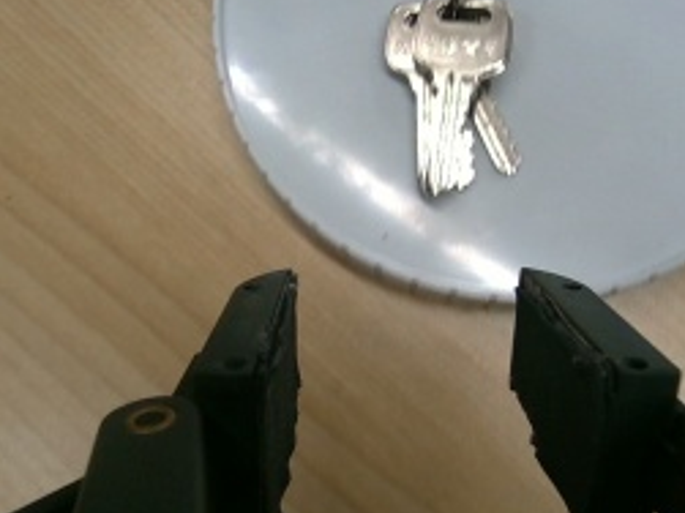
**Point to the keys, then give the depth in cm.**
(454, 80), 15.9 cm

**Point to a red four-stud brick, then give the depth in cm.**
This photo doesn't show any red four-stud brick.

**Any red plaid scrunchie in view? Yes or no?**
no

